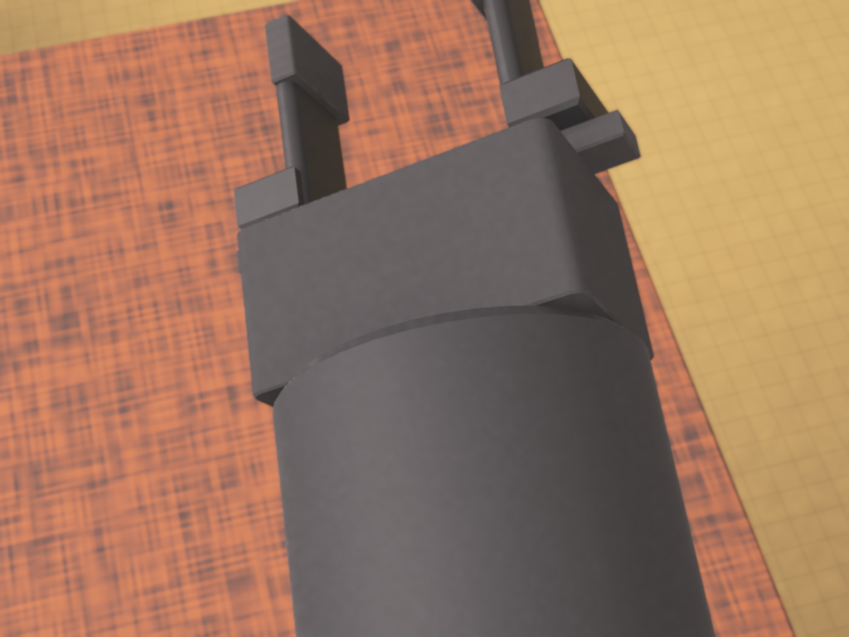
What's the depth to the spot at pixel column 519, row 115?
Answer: about 9.5 in
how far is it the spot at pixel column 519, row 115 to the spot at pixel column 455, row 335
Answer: about 2.2 in
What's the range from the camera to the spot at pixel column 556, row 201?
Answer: about 8.7 in
